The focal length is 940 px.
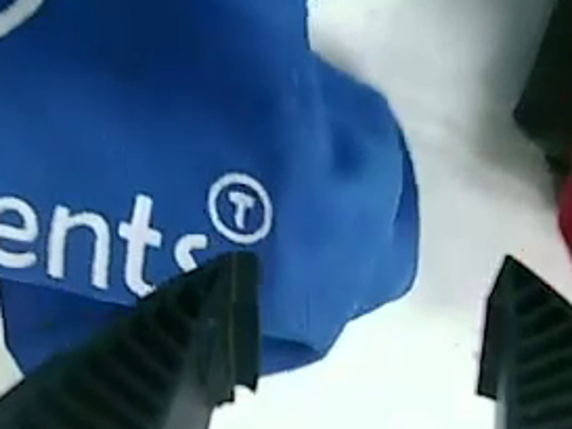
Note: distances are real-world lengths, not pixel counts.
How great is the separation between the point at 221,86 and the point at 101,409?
9.8 cm

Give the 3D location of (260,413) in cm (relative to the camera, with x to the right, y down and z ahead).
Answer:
(-0.5, 4.4, 21.2)

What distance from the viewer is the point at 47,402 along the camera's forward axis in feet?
0.34

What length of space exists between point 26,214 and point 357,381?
0.264 feet

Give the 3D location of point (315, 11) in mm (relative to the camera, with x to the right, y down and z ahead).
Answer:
(6, -43, 196)

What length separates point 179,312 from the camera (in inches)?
4.74

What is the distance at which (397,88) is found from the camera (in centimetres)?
20.1

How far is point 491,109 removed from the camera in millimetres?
203

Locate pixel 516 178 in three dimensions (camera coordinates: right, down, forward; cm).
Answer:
(5.1, -0.8, 20.7)

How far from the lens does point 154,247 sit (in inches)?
7.71

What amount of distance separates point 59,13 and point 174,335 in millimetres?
96

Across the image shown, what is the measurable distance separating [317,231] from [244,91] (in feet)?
0.11

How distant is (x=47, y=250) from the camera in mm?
196

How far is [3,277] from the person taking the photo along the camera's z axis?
0.20m

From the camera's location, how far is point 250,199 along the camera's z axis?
0.19m

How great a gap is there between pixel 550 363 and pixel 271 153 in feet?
0.31

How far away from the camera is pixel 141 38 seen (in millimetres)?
188

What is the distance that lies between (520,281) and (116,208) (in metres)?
0.10
